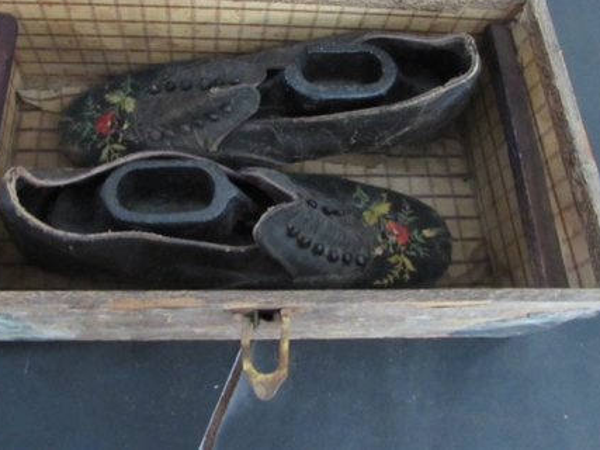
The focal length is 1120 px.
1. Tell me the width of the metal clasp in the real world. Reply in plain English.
The real width of the metal clasp is roughly 22 mm.
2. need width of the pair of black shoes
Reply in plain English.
The true width of the pair of black shoes is 132 mm.
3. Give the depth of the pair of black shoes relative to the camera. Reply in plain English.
The pair of black shoes appears at a camera distance of 627 mm.
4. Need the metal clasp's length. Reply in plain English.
A ruler laid along the metal clasp would read about 42 mm.
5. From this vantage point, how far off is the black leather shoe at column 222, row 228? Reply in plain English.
Measured from the camera, the black leather shoe at column 222, row 228 is 611 mm away.
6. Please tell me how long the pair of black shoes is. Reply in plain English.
The longest side of the pair of black shoes is approximately 267 mm.
